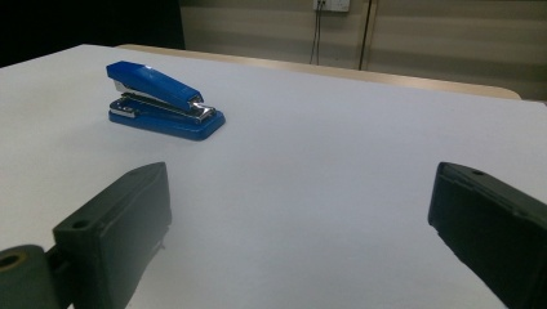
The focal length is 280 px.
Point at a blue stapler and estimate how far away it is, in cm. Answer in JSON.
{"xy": [158, 106], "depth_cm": 29.4}
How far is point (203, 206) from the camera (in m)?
0.207
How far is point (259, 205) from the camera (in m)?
0.206
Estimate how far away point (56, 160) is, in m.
0.258
